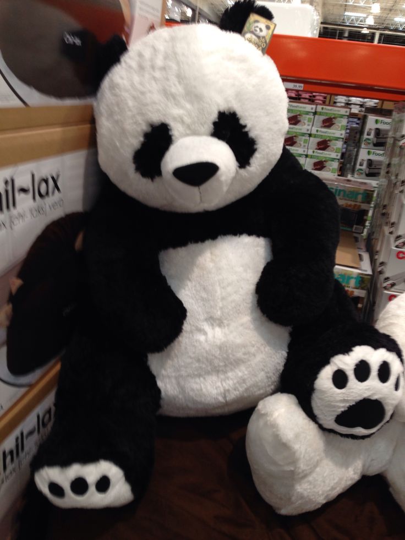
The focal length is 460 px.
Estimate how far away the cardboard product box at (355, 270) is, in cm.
108.1
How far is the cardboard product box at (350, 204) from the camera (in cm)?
124.2
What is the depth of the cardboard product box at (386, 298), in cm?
104.7
